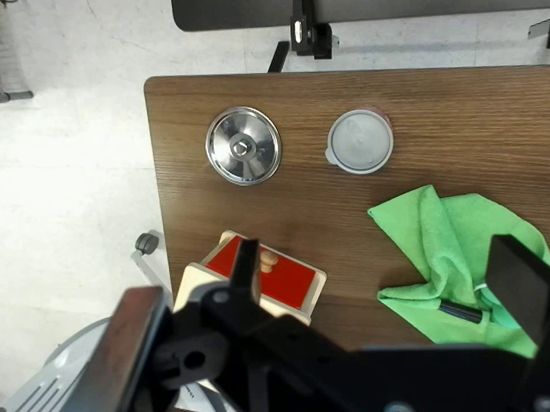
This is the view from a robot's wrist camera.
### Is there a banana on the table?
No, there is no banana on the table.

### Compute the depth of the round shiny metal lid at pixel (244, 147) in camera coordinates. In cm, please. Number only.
53.5

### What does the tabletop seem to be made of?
Wood or wood-look laminate

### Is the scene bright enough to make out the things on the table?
Yes, the scene is lit well enough to see the things on the table clearly.

